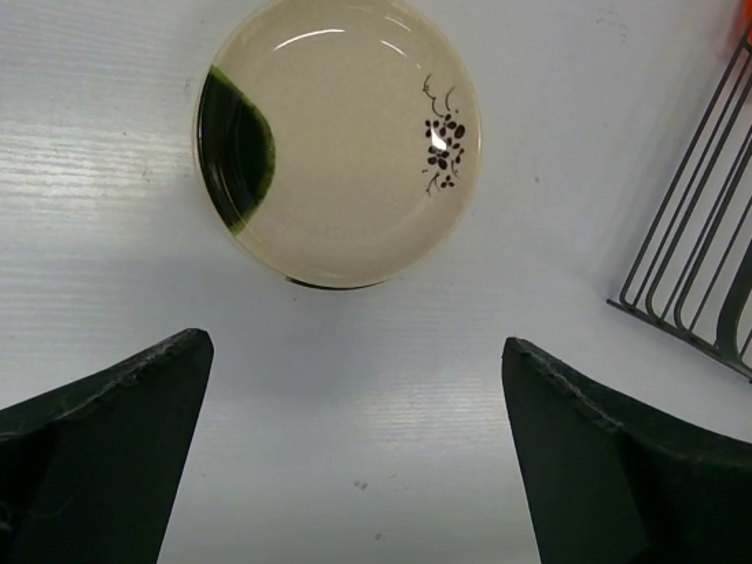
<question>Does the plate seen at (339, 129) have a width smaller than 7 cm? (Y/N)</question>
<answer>N</answer>
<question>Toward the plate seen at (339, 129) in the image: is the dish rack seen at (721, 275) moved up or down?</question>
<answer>Up</answer>
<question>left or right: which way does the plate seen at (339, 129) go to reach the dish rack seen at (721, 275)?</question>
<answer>Right</answer>
